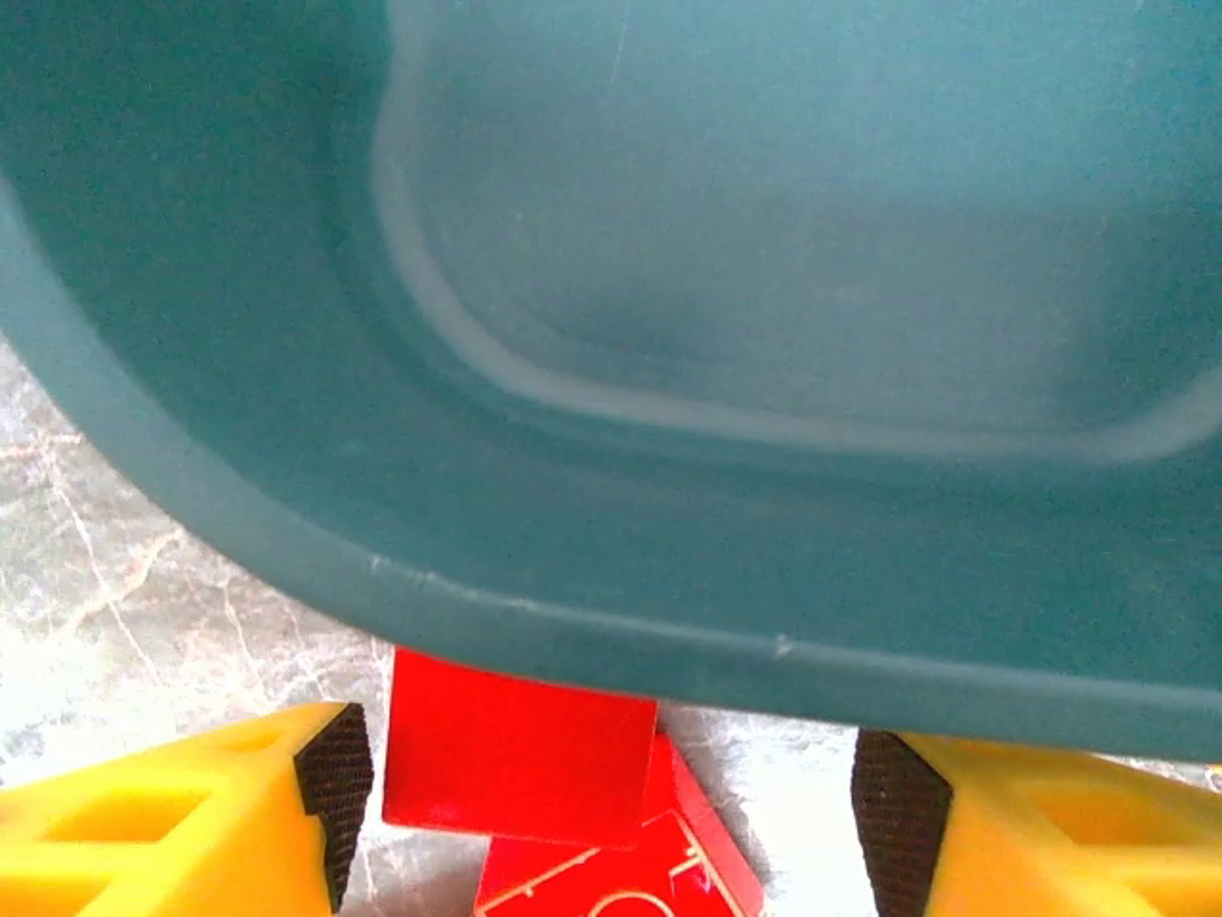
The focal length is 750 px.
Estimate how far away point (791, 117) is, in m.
0.11
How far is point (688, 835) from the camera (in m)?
0.11
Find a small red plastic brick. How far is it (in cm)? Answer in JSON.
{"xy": [503, 755], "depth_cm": 8.6}
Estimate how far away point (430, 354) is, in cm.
10.4
